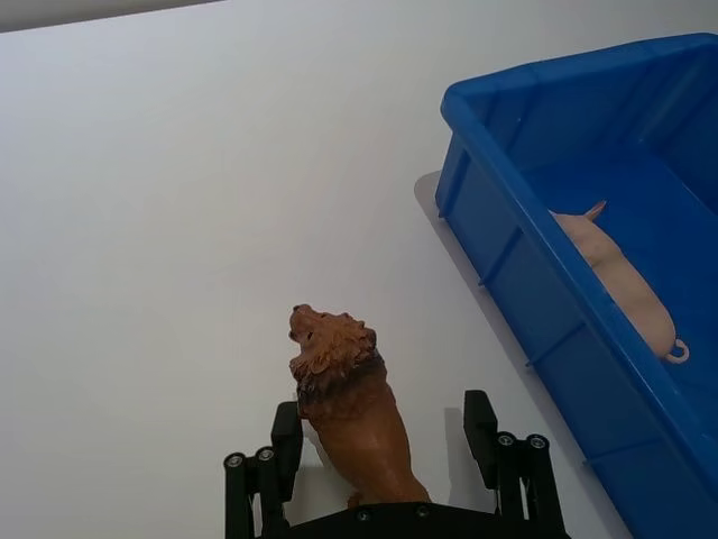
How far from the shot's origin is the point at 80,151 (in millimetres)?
258

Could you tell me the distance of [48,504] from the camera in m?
0.16

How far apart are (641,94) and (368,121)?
0.534 feet

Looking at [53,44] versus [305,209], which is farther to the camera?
[53,44]

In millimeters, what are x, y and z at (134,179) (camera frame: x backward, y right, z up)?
(-250, -129, 48)

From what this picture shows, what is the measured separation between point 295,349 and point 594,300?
128mm

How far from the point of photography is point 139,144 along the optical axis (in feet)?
0.87

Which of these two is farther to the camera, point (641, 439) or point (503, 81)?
point (503, 81)

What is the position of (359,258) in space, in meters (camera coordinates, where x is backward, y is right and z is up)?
(-0.238, -0.001, 0.002)

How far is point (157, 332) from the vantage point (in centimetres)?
20.3

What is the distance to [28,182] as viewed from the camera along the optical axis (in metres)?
0.24

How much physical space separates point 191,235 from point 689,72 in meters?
0.29

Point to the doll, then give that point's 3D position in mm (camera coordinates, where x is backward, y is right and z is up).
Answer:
[349, 410], at (-156, -4, -52)

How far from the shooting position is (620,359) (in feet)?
0.47

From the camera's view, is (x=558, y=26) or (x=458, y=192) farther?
(x=558, y=26)

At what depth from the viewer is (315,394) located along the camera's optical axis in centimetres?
15.4

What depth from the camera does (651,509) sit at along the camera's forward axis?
165mm

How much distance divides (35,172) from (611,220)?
1.093 feet
